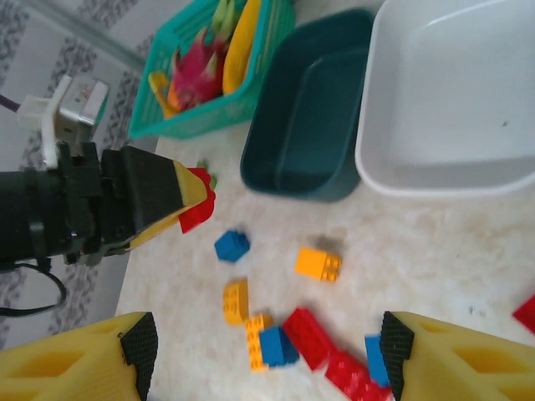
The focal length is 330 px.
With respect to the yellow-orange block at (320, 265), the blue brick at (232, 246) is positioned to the left in the frame.
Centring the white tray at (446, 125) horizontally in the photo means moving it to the left.
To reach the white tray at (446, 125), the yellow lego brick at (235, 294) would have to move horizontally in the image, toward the right.
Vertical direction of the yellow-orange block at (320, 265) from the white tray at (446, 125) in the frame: down
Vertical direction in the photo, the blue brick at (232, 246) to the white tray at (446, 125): up.
